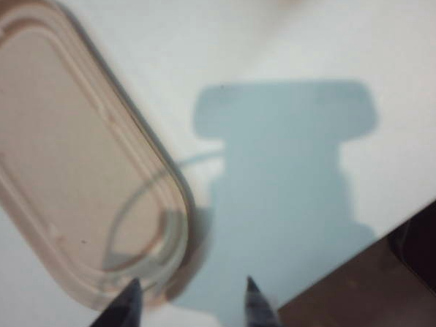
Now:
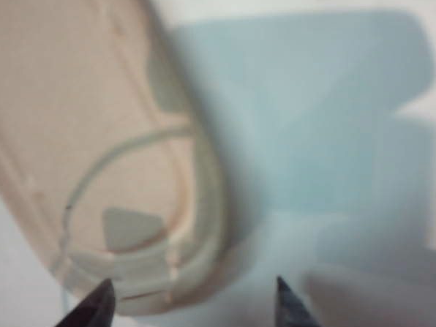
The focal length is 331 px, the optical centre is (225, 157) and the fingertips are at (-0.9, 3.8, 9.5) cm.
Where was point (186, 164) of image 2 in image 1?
[164, 199]
